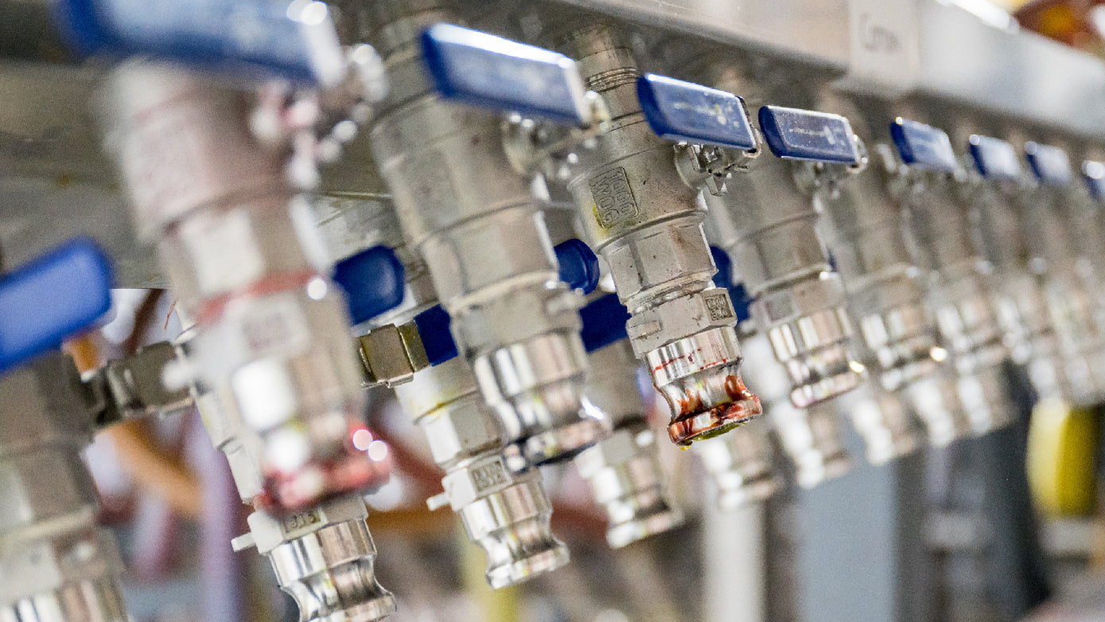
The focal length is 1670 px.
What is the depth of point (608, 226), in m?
0.708
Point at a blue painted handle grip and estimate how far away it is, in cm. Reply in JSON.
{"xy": [504, 75], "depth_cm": 58.7}
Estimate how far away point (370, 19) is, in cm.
64.8
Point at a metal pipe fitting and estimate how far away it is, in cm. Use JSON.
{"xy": [246, 281], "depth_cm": 55.3}
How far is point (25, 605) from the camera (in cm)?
63.5
